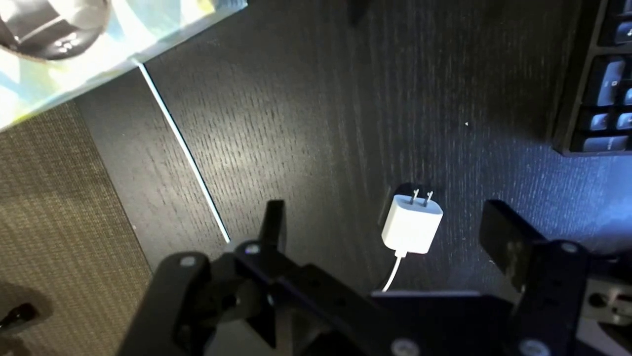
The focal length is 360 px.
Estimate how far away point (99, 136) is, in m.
0.300
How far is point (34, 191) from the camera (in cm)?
113.0
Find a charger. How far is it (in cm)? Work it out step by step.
Pixel: (415, 213)
Edges: (382, 233), (429, 248)
Span in the image = √((429 − 382)² + (248 − 233)²) = 49 px
Actual span ≈ 4.6 cm
Distance from the camera = focal length × actual span ÷ span in the image = 360 × 4.6 ÷ 49 = 33.8 cm
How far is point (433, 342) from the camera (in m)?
0.079
